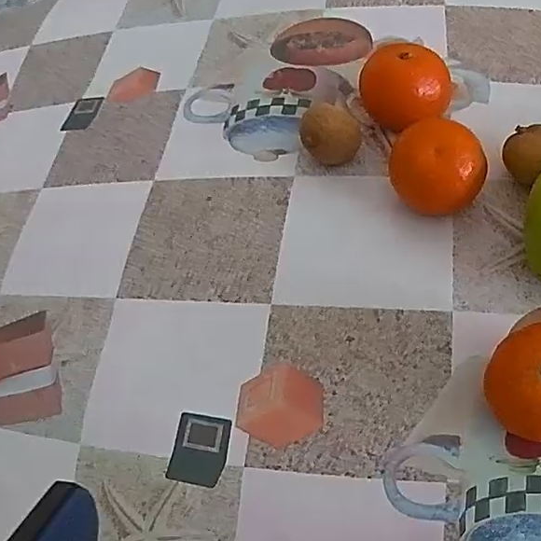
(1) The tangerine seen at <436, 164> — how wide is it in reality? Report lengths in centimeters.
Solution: That'd be about 3.5 centimeters.
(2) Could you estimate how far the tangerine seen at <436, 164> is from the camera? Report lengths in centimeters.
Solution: Its depth is about 19.6 centimeters.
